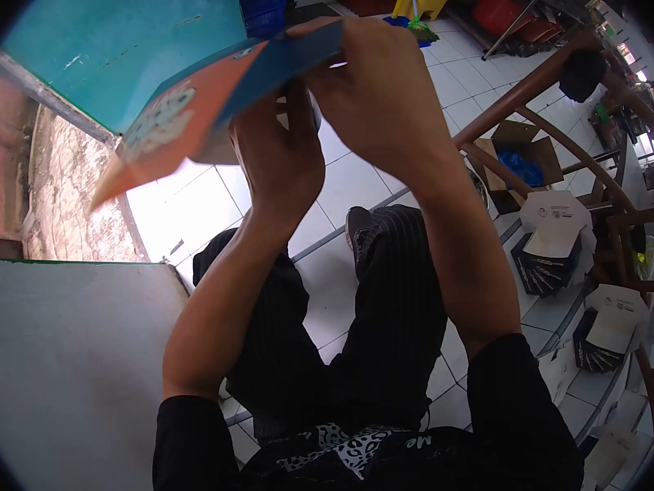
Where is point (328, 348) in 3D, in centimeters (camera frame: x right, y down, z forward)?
(0.6, 33.3, 76.5)

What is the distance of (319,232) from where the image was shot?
0.935 m

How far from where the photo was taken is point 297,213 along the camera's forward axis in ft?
0.692

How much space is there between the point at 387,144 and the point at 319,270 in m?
0.679

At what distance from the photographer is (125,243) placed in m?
1.826

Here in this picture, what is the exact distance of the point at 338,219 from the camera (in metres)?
1.067

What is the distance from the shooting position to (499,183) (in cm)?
87.7

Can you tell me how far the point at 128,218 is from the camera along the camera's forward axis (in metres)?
1.027

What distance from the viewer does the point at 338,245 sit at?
81.6 centimetres

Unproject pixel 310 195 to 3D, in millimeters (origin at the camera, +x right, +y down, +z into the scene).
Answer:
(-13, -42, 206)

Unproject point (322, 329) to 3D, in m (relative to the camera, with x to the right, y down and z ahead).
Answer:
(-0.013, 0.266, 0.761)

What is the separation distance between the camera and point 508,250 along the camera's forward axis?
0.646 meters

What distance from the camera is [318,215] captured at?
103.0 centimetres
